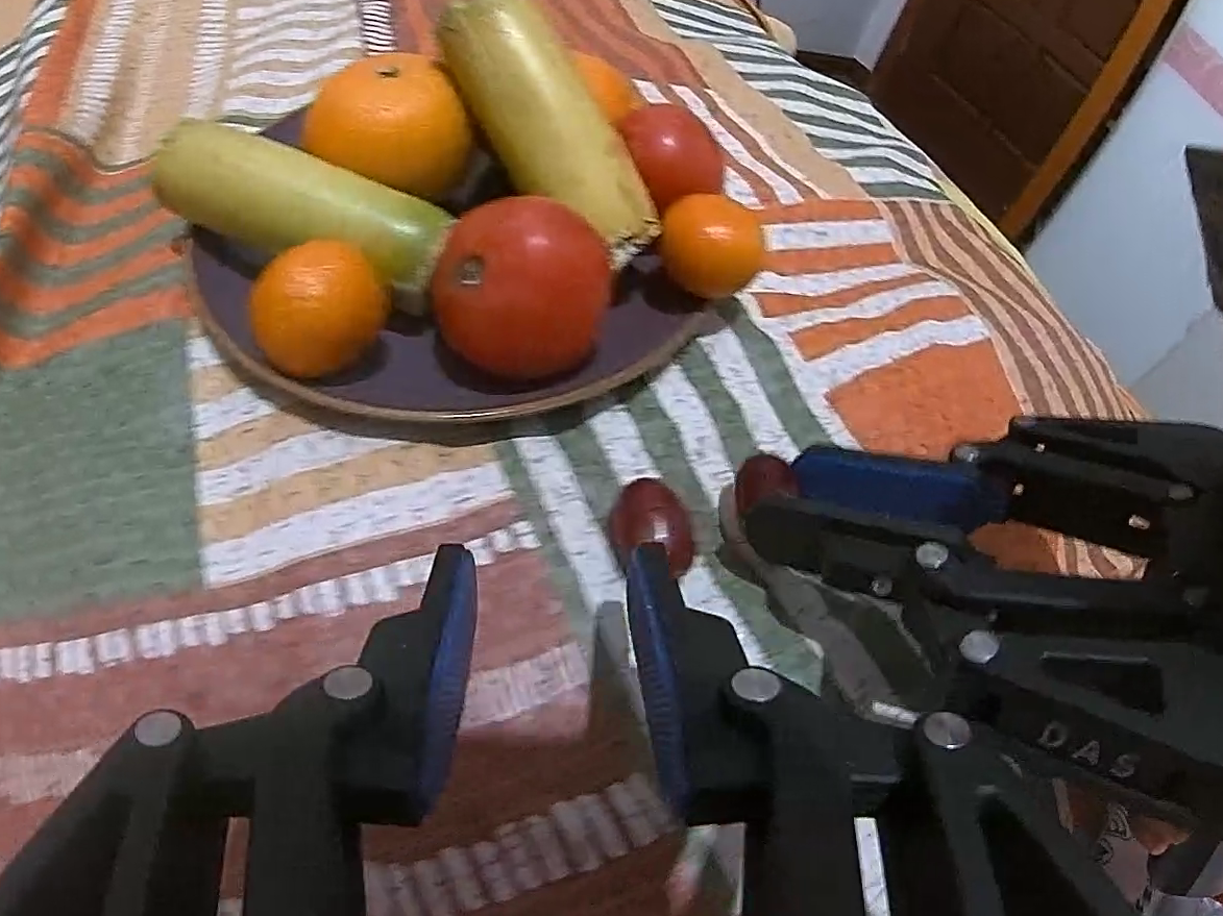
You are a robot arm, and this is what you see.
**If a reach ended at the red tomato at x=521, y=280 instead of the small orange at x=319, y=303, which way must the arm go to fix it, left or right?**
Left.

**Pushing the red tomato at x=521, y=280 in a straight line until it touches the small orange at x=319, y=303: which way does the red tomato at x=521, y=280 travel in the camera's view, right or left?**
Left.

